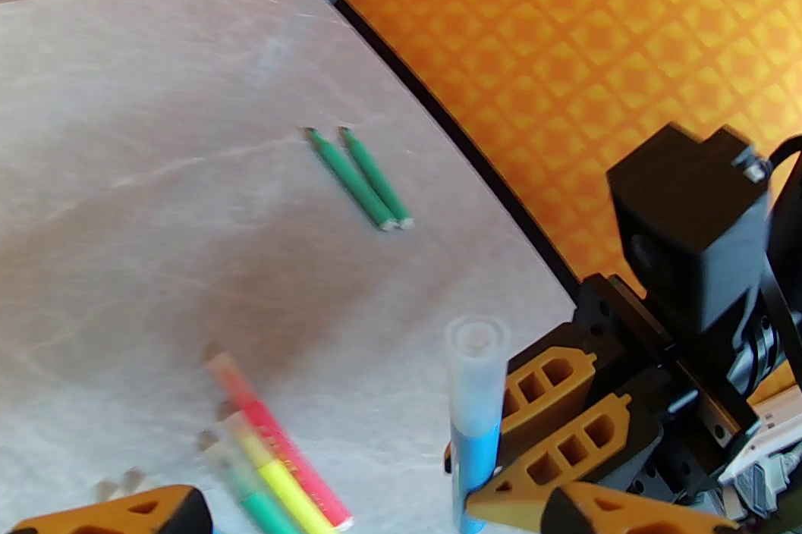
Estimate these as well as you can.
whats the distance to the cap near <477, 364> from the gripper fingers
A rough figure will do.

4 centimetres

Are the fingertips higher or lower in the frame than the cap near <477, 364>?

lower

